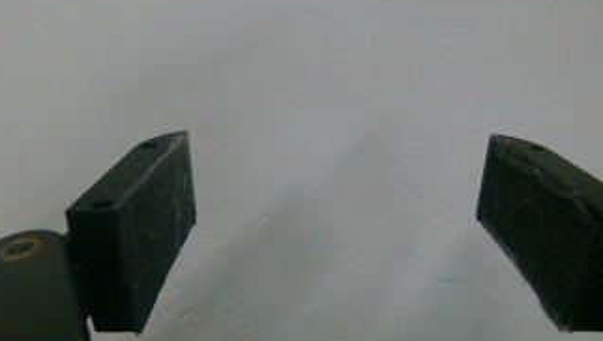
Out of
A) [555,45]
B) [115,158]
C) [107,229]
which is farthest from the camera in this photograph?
[555,45]

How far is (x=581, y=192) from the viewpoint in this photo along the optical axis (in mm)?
74

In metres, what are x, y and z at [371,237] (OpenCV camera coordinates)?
(0.025, 0.024, 0.144)

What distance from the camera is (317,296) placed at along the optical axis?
0.136m

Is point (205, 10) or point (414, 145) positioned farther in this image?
point (205, 10)

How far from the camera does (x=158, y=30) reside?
17.5cm

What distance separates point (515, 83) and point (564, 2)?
0.192 ft

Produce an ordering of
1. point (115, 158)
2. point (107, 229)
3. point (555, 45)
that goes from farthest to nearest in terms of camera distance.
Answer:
point (555, 45), point (115, 158), point (107, 229)

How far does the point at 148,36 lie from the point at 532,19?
174 mm

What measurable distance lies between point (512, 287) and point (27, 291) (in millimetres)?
139

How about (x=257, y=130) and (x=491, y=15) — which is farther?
(x=491, y=15)

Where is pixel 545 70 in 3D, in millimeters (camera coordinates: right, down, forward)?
(107, -44, 175)

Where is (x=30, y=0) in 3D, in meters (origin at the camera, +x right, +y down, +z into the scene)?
(-0.118, -0.074, 0.179)

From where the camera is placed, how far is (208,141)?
156 mm

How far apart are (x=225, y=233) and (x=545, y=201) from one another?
9.9 centimetres

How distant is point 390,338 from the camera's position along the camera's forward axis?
5.17 inches

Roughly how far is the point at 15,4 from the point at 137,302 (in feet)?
0.549

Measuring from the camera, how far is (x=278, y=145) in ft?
0.513

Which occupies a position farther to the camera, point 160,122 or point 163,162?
point 160,122

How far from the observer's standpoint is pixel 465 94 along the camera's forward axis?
6.63 inches

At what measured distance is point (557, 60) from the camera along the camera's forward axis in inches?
6.96

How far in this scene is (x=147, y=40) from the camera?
0.173 metres

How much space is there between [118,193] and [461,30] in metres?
0.165
